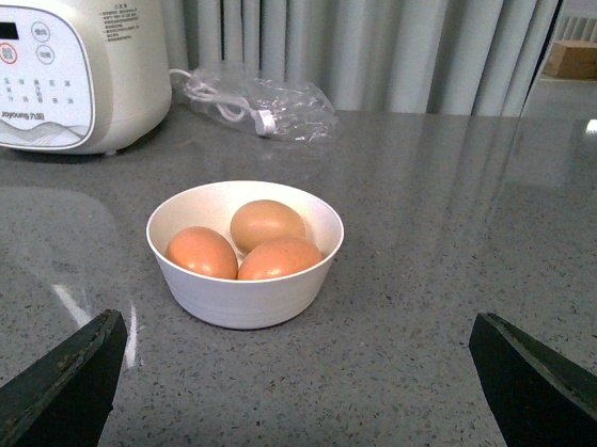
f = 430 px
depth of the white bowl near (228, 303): 22 cm
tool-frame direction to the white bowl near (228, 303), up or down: down
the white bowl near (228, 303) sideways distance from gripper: left: 2 cm
